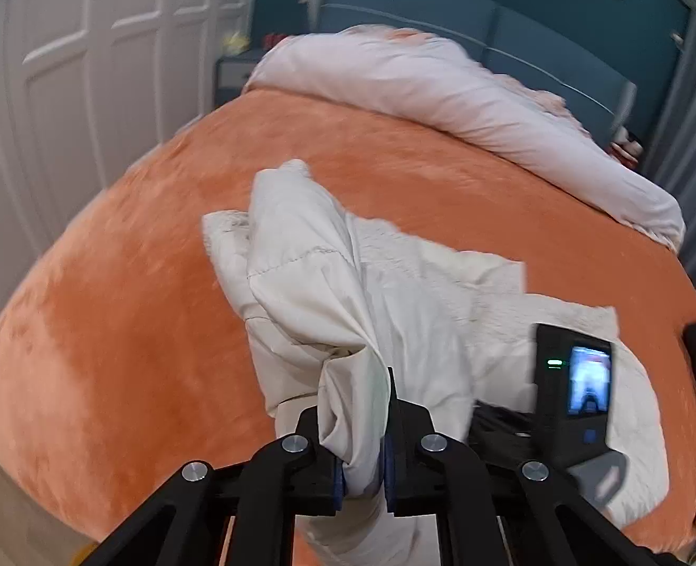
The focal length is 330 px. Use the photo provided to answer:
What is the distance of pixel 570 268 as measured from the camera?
1.728ft

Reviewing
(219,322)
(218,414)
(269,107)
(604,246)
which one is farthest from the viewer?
(269,107)

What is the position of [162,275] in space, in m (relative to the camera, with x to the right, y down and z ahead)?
(-0.220, -0.011, 0.344)

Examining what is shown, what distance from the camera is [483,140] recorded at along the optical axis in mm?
842

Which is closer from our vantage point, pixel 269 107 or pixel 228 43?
pixel 269 107

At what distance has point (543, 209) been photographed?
677mm

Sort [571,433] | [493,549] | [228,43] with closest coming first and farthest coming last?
1. [493,549]
2. [571,433]
3. [228,43]

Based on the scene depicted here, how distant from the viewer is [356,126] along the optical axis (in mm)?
771

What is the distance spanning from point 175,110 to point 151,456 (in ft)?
5.204

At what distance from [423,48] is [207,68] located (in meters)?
1.107

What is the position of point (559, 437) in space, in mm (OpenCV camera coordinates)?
(111, 81, 133)

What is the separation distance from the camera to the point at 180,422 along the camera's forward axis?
0.240m

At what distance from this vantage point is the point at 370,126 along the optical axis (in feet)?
2.597

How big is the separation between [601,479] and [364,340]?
14.9 cm

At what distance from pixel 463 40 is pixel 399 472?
6.191 ft

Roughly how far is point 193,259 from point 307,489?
0.359 m

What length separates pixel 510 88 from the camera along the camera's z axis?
1.115 m

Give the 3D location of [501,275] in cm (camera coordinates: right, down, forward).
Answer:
(19.9, -1.1, 39.2)

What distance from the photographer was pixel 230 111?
728 mm

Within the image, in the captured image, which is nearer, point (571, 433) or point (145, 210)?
point (571, 433)

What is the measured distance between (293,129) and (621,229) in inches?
40.56

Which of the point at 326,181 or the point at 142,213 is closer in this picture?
the point at 142,213

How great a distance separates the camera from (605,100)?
1.264 m
